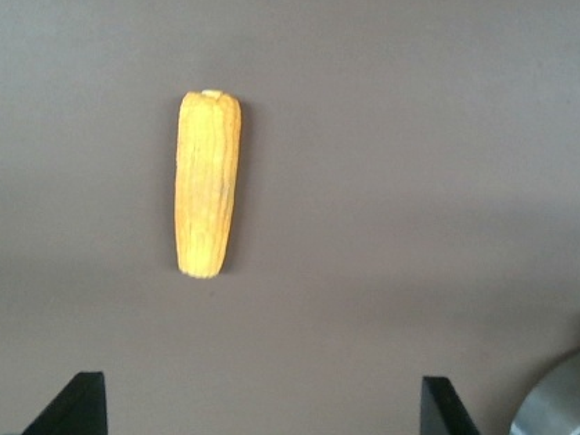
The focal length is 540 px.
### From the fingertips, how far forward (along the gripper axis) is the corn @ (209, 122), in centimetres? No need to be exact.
27 centimetres more.

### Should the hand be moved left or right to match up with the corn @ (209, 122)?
The answer is left.

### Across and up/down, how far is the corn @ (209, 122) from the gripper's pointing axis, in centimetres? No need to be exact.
Go 6 centimetres left and 8 centimetres up.

